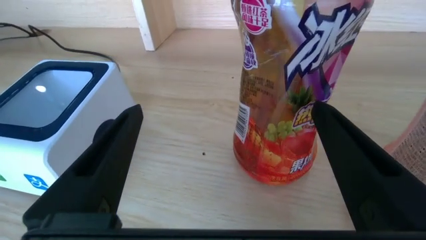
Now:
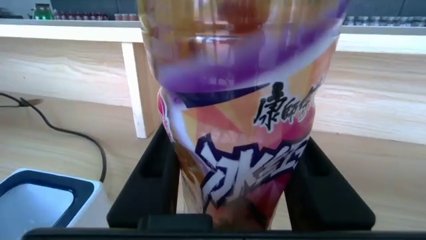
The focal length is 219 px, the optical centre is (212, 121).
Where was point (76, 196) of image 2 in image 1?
[94, 74]
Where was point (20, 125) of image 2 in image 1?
[36, 51]
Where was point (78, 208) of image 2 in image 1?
[98, 81]
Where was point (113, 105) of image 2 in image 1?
[119, 27]
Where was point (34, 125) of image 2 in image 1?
[48, 50]
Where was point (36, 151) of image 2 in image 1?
hidden
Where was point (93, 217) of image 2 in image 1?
[111, 90]
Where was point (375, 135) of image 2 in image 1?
[391, 28]
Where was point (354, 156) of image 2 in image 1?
[365, 48]
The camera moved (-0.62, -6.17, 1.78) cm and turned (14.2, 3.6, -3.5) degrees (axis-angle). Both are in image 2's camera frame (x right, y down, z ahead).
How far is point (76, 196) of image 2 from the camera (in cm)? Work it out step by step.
Match in image 1: (94, 74)
Lens distortion: small
Corrected for the turn = (94, 74) rotated by (-14.2, -3.6, 3.5) degrees = (81, 121)
Parallax in y = 121 - 196 = -75 px
Pixels from centre = 121 - 121 = 0 px
Depth = (focal length * move down - pixels from centre * move ahead) / parallax = (219 * (-6.17) - 0 * 1.78) / (-75) = (-1351.23 - 0) / (-75) = -1351.23 / (-75) = 18.0 cm
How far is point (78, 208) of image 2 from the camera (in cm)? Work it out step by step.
Match in image 1: (98, 81)
Lens distortion: small
Corrected for the turn = (98, 81) rotated by (-14.2, -3.6, 3.5) degrees = (83, 128)
Parallax in y = 128 - 208 = -80 px
Pixels from centre = 128 - 121 = 7 px
Depth = (focal length * move down - pixels from centre * move ahead) / parallax = (219 * (-6.17) - 7 * 1.78) / (-80) = (-1351.23 - 12.46) / (-80) = -1363.69 / (-80) = 17.0 cm
